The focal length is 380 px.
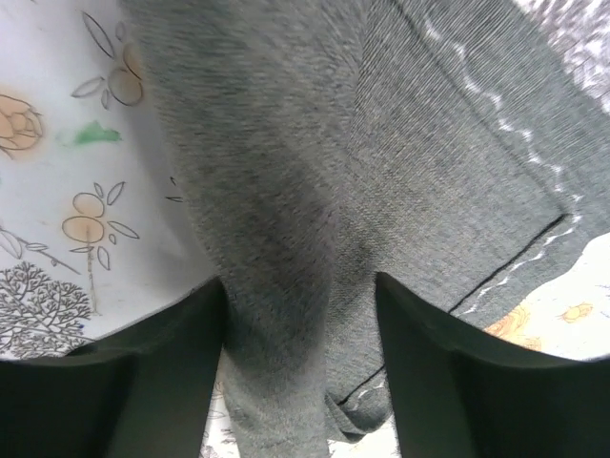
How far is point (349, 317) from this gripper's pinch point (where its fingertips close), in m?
0.044

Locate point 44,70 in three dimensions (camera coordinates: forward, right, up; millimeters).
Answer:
(99, -70, 44)

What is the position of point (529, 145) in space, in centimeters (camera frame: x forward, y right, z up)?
(14.6, 8.8, 3.4)

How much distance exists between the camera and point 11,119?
0.104 meters

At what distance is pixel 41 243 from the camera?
0.416 ft

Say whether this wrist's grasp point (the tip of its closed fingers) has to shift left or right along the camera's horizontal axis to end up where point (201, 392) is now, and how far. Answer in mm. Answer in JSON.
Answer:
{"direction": "left", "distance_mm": 30}

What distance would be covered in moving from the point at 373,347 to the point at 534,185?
0.110 m

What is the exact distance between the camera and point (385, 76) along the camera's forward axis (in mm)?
119

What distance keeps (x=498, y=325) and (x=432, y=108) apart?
144 mm

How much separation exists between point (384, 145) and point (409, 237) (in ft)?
0.149

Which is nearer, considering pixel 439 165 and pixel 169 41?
pixel 169 41

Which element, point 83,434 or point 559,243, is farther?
point 559,243

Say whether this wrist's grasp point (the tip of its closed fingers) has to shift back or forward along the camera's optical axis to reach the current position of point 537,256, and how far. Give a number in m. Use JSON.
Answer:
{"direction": "forward", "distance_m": 0.036}

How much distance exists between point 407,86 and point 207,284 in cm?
9.4

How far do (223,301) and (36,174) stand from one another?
0.071 m

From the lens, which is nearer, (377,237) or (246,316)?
(246,316)

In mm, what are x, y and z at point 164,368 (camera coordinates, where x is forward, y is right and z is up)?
(83, -31, -30)

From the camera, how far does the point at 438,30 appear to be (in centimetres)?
11.4

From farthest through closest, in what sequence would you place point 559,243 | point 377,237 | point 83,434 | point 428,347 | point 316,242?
point 559,243
point 377,237
point 316,242
point 428,347
point 83,434

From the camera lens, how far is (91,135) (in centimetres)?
11.1

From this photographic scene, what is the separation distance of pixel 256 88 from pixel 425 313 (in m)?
0.074

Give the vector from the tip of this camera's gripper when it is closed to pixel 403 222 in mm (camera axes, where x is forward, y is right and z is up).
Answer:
(6, 42, 23)

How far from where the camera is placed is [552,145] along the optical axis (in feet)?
0.486

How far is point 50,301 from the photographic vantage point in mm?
140

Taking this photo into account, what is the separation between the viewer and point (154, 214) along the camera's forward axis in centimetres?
13.0

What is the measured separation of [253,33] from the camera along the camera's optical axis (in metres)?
0.090

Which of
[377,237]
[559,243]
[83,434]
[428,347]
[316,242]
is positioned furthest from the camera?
[559,243]
